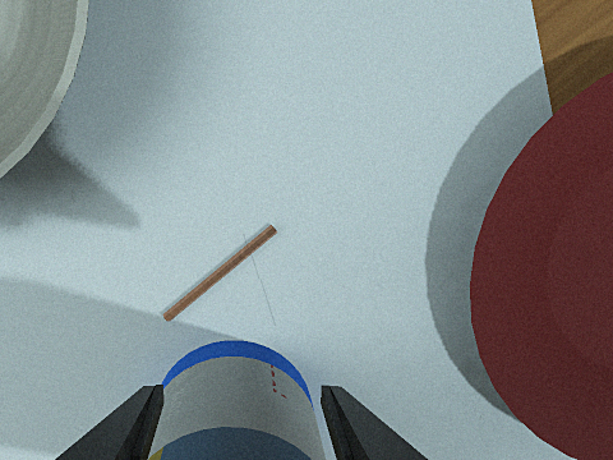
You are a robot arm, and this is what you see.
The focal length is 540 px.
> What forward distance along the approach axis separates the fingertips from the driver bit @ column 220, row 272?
9 cm
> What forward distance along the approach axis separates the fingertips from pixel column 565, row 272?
9 cm
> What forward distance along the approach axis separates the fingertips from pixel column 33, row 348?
9 cm
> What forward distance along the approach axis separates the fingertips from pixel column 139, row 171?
9 cm
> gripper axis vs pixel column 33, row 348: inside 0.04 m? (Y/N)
N
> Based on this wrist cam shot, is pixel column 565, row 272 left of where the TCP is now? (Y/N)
N
